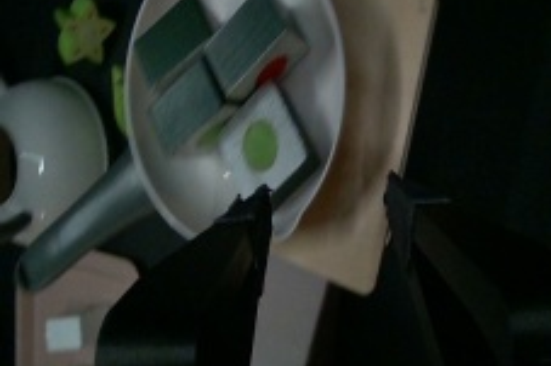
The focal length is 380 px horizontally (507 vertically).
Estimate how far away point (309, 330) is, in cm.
24.2
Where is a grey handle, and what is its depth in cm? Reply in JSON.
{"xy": [120, 199], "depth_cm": 20.5}
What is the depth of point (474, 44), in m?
0.287
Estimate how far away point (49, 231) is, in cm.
20.9
